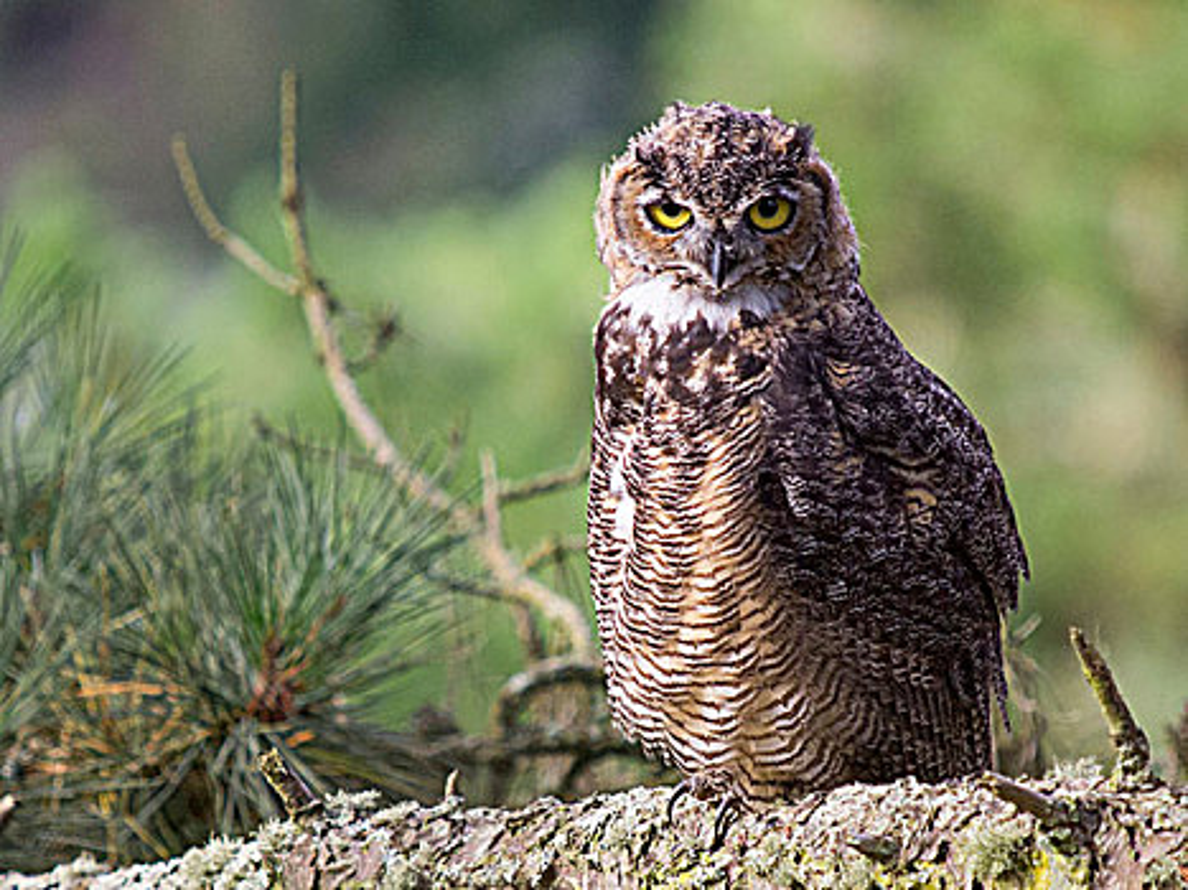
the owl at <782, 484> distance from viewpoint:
130.9 centimetres
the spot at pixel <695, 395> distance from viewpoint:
133.7 centimetres
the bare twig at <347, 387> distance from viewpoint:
166.1 centimetres
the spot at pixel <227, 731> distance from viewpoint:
148.2 centimetres
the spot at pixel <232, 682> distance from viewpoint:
147.1 centimetres
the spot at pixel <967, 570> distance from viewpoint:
139.0 centimetres
